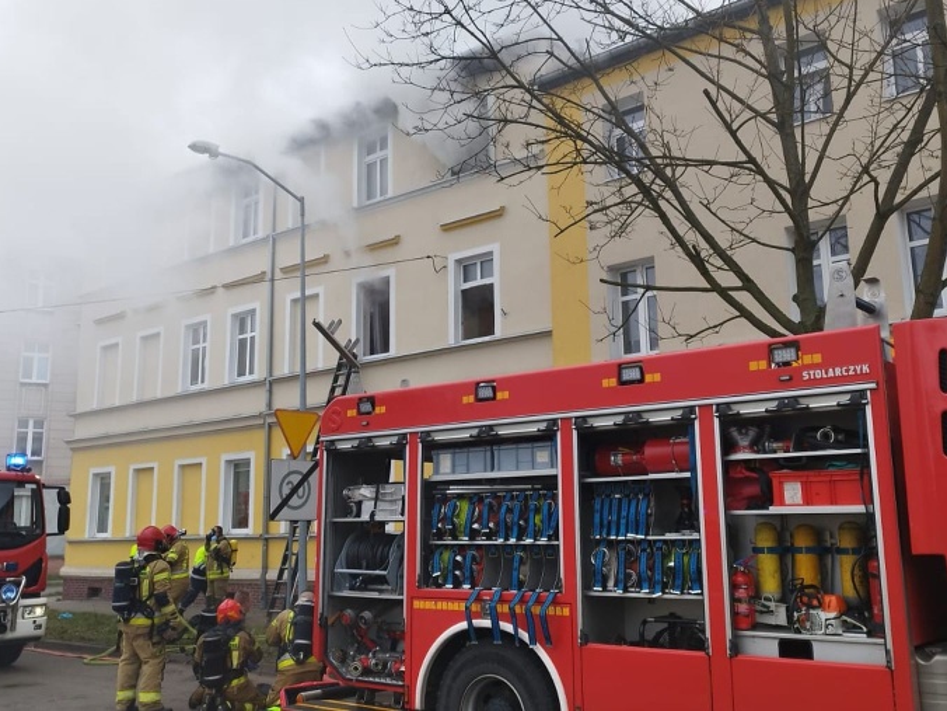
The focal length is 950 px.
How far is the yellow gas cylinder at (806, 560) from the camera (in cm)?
508.2
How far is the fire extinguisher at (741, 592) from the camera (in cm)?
511.3
